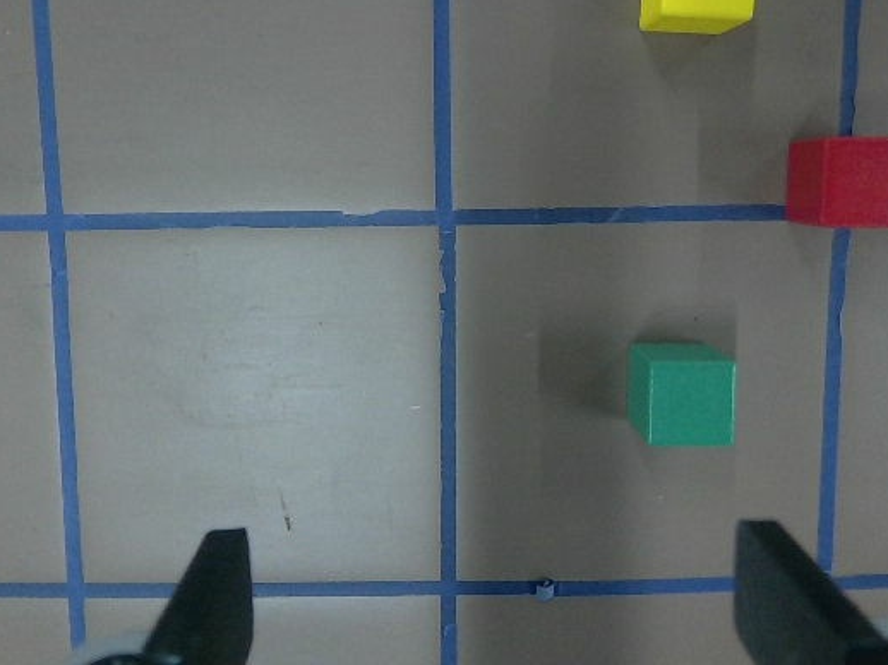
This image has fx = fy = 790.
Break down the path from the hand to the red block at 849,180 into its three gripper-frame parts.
right 21.6 cm / up 6.8 cm / forward 28.3 cm

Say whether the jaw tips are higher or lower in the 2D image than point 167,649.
higher

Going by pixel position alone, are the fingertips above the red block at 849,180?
no

